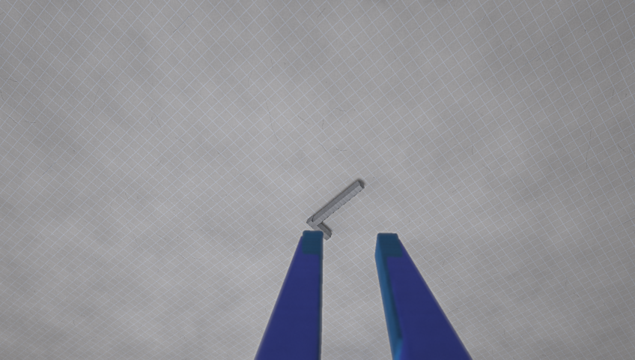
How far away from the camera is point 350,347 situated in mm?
425

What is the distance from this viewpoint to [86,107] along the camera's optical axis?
30.2 cm

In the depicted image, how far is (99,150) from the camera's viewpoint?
0.320 m

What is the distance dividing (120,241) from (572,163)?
423 mm

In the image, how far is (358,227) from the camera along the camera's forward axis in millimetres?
348

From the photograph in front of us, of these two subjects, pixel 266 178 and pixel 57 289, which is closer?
pixel 266 178

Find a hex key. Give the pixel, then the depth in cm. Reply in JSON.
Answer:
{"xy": [332, 208], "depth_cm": 32.9}

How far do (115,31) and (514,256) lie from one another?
1.310ft

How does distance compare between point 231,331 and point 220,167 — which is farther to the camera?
point 231,331

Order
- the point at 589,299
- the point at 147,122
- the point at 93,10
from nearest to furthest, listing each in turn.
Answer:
the point at 93,10
the point at 147,122
the point at 589,299

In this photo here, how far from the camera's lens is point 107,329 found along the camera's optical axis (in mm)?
425

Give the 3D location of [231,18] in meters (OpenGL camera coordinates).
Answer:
(-0.063, 0.118, -0.267)

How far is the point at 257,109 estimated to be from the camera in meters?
0.298

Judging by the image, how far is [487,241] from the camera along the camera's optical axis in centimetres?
34.9

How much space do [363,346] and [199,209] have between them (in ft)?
0.804

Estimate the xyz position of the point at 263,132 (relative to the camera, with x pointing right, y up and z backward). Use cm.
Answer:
(-4.6, 4.0, -30.7)

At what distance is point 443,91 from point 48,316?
0.483 m

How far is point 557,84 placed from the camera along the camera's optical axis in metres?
0.281
